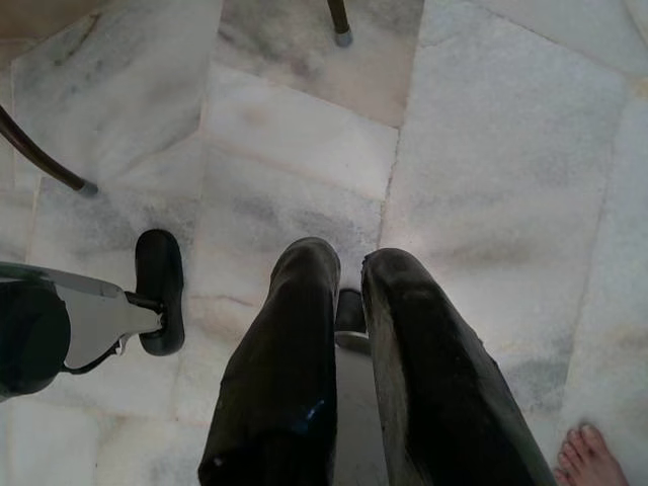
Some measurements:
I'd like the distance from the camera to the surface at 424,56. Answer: 624 millimetres
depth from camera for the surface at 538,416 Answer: 641 millimetres
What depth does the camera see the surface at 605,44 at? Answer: 617 millimetres
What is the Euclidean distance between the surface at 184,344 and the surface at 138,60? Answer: 457 millimetres
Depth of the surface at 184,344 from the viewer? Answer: 650 millimetres
